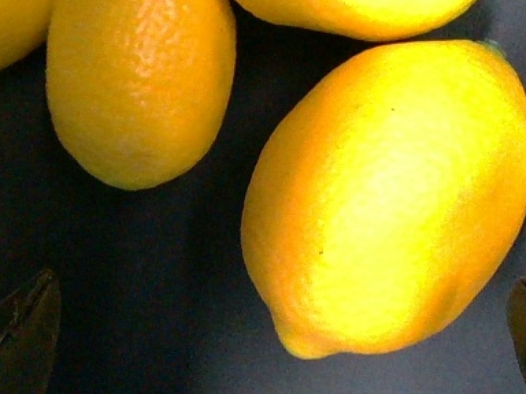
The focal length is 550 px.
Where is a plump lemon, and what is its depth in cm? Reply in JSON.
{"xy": [388, 194], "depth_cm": 11.6}
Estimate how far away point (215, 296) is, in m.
0.184
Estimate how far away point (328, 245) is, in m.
0.118
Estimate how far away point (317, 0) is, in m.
0.138
